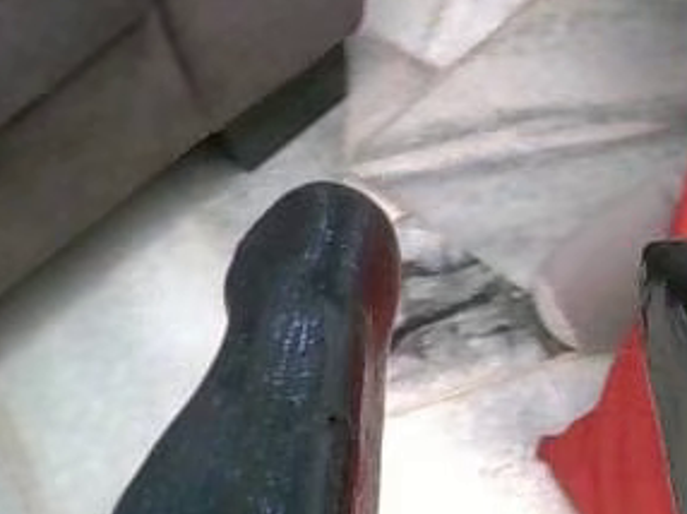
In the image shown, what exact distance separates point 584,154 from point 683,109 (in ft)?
0.319

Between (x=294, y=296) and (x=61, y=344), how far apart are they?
0.763 metres

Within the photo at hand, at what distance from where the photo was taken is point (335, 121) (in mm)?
885

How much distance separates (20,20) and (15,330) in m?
0.316

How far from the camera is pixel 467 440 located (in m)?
0.686

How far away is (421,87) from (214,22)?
0.238 metres

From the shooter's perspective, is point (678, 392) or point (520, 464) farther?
point (520, 464)

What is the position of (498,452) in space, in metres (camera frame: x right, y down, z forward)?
(0.107, 0.134, 0.676)

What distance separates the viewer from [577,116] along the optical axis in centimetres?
83.1

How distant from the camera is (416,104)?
87.6cm

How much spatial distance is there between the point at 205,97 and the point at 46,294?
0.221 m

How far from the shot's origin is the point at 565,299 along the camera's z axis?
2.260ft

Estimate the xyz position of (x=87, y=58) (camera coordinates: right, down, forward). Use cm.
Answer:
(-16.6, -13.0, 65.9)

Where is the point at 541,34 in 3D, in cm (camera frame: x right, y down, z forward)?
(18.5, -20.7, 89.5)

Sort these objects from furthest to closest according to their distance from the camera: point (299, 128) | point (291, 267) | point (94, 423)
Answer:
1. point (299, 128)
2. point (94, 423)
3. point (291, 267)

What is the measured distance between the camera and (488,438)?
0.683 meters

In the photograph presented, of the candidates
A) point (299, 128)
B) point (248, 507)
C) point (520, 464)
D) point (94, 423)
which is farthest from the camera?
point (299, 128)

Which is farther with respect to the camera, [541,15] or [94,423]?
[541,15]

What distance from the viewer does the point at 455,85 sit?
0.881 metres

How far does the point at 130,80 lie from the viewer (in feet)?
2.293

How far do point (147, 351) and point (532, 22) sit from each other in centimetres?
45.5

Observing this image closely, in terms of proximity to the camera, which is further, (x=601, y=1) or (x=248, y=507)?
(x=601, y=1)

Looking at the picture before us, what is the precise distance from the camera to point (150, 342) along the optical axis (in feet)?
2.592
